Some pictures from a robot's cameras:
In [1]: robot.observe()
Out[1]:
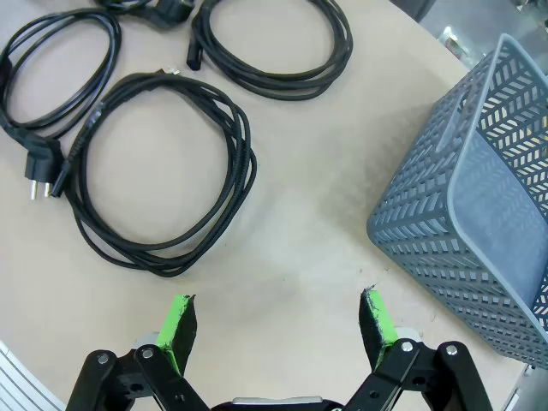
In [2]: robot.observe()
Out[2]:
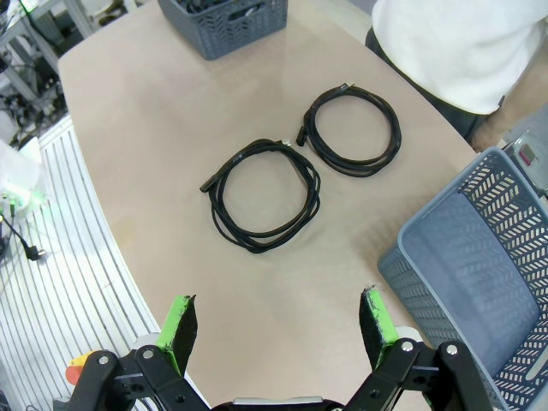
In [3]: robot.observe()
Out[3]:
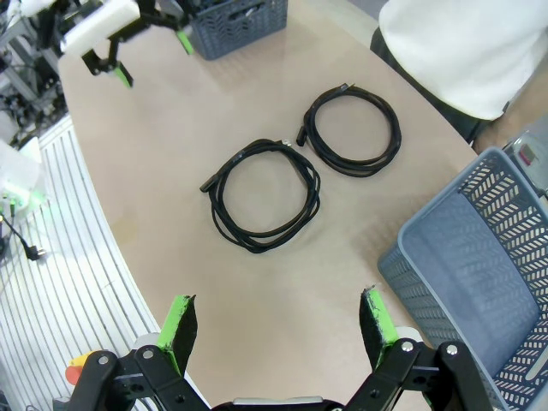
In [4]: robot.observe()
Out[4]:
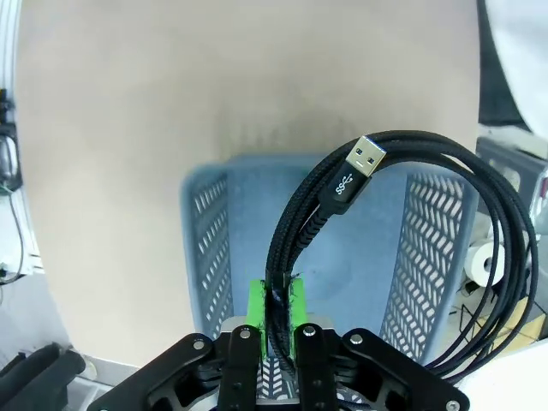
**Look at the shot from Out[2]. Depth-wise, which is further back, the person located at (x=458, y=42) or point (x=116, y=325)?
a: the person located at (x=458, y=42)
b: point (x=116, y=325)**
b

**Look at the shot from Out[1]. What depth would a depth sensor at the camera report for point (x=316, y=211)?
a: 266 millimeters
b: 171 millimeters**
a

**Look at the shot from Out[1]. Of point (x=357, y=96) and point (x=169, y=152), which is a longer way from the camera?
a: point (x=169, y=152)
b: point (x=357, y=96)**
b

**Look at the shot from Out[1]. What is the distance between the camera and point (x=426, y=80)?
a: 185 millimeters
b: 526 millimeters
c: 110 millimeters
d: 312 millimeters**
d

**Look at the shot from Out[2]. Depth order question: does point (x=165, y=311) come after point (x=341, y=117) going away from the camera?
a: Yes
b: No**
b

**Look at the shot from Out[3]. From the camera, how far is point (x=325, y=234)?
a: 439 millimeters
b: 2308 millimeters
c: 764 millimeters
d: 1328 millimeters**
a

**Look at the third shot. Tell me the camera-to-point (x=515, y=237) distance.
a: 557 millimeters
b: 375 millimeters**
b

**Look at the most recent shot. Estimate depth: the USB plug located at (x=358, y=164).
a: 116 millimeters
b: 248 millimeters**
a

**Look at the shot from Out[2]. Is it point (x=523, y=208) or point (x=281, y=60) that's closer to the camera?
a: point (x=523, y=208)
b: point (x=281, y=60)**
a

